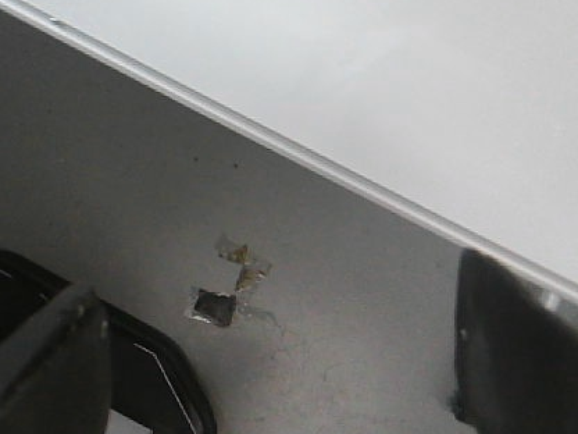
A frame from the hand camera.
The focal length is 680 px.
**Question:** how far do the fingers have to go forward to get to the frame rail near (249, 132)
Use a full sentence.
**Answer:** The remaining forward travel before the fingers are even with the frame rail near (249, 132) is 35.1 cm.

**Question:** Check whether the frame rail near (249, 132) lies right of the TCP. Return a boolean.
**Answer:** false

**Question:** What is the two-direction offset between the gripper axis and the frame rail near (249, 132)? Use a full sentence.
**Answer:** The sideways and vertical offset from the gripper's axis to the frame rail near (249, 132) is 2.3 cm to the left and 9.0 cm down.

